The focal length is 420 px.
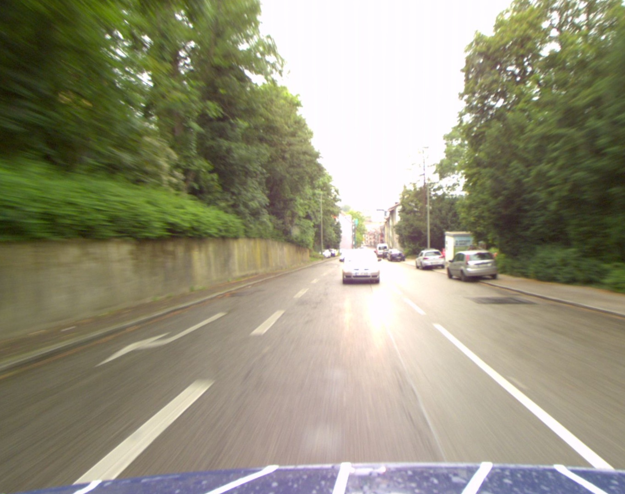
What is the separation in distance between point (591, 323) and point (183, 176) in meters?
16.2

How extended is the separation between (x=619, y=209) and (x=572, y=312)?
375cm

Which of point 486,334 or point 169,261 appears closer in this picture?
point 486,334

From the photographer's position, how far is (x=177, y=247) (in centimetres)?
1527

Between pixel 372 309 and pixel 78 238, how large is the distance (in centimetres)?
730

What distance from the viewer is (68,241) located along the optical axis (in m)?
9.61

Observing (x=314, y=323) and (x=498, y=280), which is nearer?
(x=314, y=323)

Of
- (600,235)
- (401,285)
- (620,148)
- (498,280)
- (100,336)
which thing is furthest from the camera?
(498,280)

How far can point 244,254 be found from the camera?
23.8 m

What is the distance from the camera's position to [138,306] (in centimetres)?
1238

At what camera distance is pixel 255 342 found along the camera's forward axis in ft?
25.5

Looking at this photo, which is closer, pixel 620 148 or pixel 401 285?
pixel 620 148

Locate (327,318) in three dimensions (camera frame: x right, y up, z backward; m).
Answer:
(0.41, -1.76, -10.15)

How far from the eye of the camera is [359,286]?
57.2 feet

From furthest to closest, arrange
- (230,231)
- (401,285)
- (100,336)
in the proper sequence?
(230,231)
(401,285)
(100,336)

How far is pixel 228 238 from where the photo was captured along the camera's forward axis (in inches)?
825

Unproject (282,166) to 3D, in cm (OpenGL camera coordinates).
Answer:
(-203, 575, -3047)

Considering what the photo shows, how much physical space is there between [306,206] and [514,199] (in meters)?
29.9

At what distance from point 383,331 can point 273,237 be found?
80.1 feet

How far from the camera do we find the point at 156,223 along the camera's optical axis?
13.1 metres

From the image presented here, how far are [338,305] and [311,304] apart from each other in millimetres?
932

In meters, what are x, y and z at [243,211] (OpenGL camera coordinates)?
(-3.58, 1.87, -22.73)

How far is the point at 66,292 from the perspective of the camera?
31.3 ft
